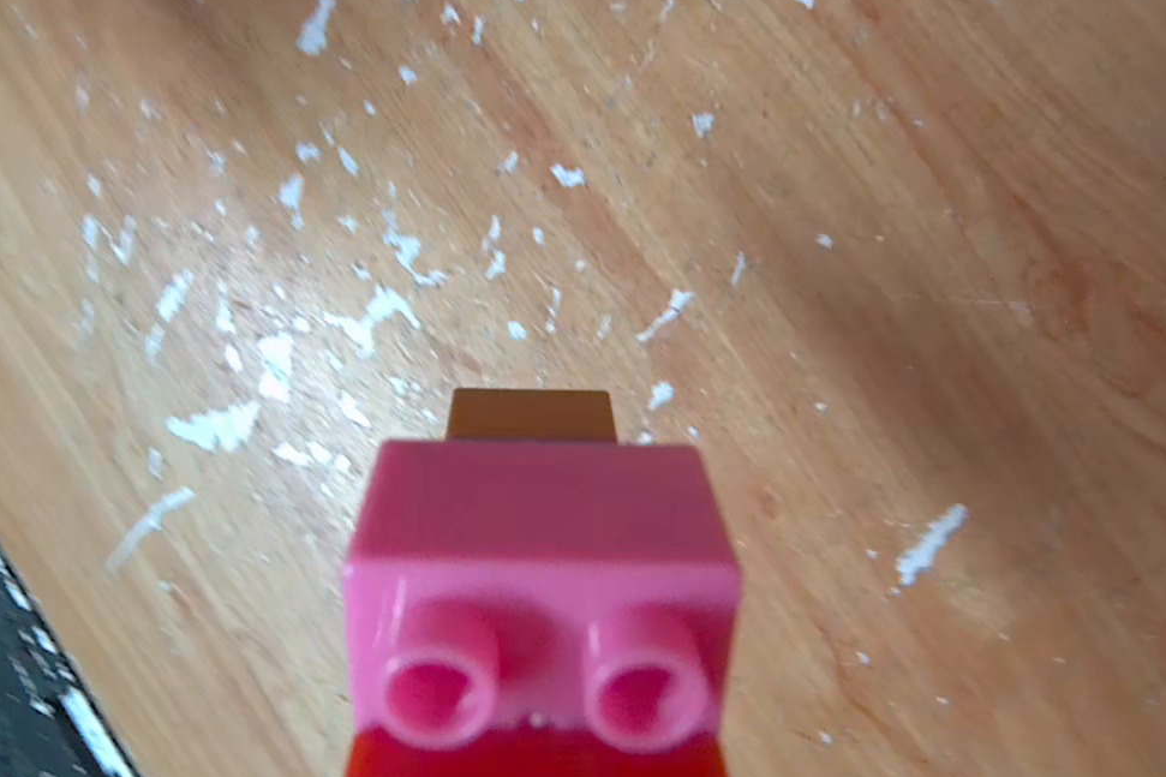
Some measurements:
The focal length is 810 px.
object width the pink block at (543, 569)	0.034 meters
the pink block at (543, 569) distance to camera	0.068 meters
